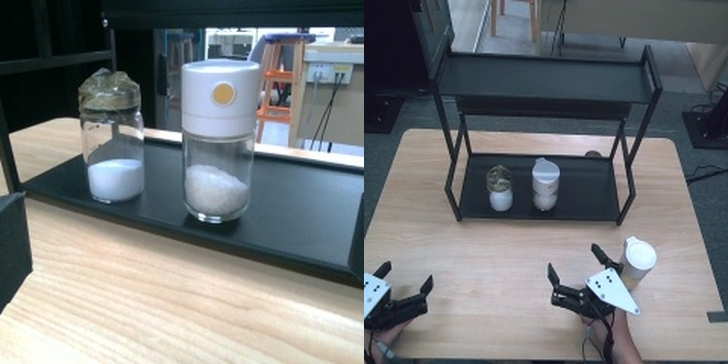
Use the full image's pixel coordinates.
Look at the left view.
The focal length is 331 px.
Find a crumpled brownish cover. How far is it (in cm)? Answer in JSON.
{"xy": [110, 93], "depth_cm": 27.9}
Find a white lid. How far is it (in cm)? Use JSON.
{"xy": [220, 113], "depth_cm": 23.5}
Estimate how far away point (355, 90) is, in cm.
138.9
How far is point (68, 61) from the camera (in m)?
0.381
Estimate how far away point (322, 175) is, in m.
0.367
